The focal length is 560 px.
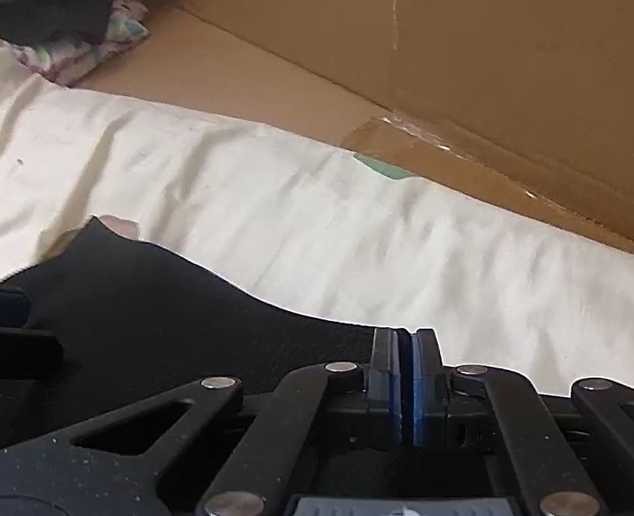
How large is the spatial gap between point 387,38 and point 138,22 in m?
0.296

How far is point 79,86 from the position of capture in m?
0.464

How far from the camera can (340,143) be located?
36.0 cm

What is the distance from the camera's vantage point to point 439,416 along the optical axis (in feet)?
0.301

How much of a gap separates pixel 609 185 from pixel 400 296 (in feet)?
0.397

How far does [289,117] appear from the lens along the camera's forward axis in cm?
39.0

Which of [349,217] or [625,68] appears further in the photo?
[349,217]

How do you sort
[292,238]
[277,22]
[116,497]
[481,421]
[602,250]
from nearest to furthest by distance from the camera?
[116,497] → [481,421] → [602,250] → [292,238] → [277,22]

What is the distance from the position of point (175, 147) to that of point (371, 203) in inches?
5.00

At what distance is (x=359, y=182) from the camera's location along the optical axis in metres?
0.305

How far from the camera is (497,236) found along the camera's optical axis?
268mm

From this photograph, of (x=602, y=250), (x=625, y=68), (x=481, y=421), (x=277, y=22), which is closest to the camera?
(x=481, y=421)

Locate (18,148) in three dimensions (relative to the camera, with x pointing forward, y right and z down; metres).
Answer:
(0.367, -0.216, -0.072)

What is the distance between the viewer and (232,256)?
28.2 centimetres

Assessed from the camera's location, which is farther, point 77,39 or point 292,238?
point 77,39

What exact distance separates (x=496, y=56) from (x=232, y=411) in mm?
247

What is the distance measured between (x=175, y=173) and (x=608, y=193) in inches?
9.26

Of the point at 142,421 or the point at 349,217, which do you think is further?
the point at 349,217

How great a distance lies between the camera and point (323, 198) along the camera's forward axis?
0.980 ft

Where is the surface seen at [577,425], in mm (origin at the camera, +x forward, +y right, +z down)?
(80, 39, 27)

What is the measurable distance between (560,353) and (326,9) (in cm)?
27.0

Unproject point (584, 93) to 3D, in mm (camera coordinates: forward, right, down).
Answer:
(239, 123, -76)

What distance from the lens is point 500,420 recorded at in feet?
0.257
